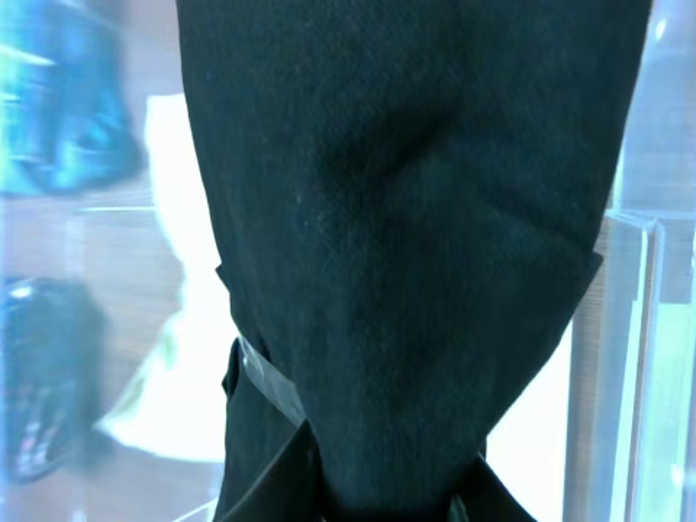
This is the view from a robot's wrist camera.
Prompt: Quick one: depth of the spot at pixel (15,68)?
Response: 35.9 cm.

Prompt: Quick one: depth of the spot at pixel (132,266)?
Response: 37.2 cm.

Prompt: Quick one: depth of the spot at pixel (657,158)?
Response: 20.6 cm.

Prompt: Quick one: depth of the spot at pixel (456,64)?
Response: 7.4 cm.

